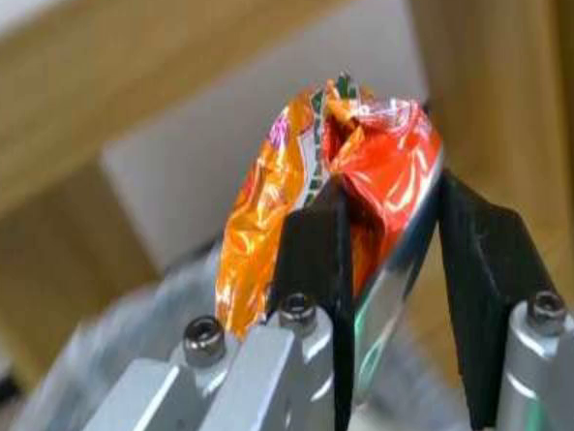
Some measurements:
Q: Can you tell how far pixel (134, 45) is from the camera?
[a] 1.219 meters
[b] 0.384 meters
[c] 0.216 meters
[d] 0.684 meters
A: [b] 0.384 meters
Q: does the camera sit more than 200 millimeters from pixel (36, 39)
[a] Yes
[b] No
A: [a] Yes
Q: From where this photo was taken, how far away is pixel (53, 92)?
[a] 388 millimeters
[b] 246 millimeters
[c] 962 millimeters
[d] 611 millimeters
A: [a] 388 millimeters
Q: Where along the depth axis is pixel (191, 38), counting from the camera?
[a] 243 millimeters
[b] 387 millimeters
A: [b] 387 millimeters
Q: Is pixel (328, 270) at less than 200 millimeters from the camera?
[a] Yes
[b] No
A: [a] Yes
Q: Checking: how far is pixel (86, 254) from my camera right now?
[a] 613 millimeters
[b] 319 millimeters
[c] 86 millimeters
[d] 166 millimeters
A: [a] 613 millimeters
